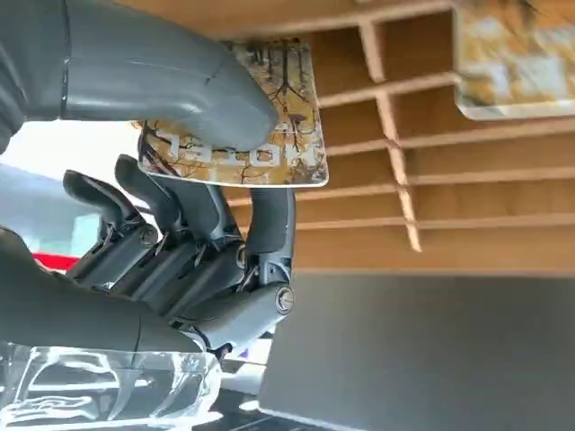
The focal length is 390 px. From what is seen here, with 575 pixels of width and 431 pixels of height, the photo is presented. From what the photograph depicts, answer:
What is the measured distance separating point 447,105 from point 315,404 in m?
0.215

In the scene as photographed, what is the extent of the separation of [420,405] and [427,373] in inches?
0.79

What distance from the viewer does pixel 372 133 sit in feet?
0.530

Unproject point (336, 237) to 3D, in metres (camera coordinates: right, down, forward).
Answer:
(0.029, 0.013, 0.236)

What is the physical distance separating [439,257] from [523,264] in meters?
0.037

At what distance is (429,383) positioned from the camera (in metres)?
0.248

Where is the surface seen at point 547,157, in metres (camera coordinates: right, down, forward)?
(0.100, -0.022, 0.156)

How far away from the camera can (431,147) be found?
17.3cm

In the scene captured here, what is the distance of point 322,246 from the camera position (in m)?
0.238

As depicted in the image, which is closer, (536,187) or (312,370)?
(536,187)

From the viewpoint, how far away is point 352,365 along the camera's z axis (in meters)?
0.276

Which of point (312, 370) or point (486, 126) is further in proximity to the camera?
point (312, 370)

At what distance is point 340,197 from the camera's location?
0.210m

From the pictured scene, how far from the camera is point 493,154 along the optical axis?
163mm

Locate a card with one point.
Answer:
(298, 130)

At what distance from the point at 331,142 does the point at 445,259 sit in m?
0.092

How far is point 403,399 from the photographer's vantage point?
0.249 meters
